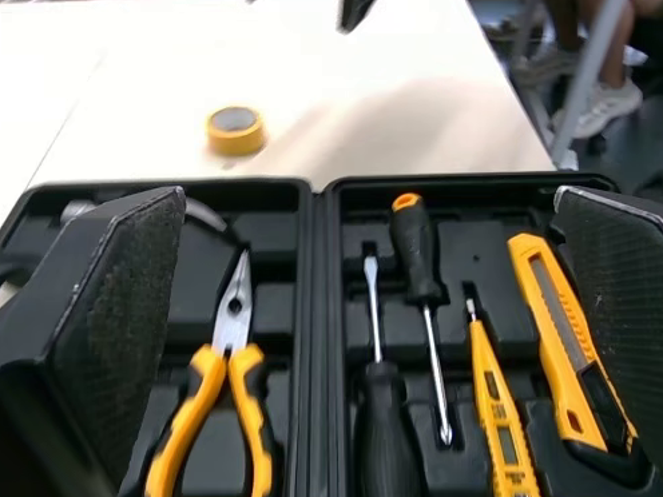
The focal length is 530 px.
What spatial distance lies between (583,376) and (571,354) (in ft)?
0.036

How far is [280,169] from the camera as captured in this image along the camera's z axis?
1.345 feet

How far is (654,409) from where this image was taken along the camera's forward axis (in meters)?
0.071

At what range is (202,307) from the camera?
28.0 centimetres

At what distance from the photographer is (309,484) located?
21.3 cm

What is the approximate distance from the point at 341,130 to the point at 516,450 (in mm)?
308

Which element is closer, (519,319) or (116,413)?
(116,413)

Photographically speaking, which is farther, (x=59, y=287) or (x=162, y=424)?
(x=162, y=424)

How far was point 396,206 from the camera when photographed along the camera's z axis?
314 mm

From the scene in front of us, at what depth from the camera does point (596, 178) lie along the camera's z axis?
31.1cm

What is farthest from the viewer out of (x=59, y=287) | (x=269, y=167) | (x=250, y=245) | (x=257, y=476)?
(x=269, y=167)

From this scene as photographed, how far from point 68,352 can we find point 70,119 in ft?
1.624

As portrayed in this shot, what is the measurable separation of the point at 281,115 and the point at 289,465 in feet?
1.093

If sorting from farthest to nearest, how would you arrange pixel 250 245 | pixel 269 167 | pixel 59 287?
pixel 269 167
pixel 250 245
pixel 59 287

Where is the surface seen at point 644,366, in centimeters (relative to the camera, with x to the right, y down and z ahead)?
(4.4, 1.7, 7.3)

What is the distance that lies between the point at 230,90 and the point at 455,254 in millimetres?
318

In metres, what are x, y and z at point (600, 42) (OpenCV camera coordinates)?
(0.597, -0.459, 1.143)

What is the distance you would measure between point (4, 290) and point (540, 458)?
0.299 m

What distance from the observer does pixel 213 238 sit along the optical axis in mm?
317

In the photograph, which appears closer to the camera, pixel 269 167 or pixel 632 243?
pixel 632 243

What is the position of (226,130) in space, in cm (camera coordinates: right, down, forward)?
(-8.4, -9.5, 42.1)

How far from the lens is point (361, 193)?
323 millimetres

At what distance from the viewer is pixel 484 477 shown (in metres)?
0.216
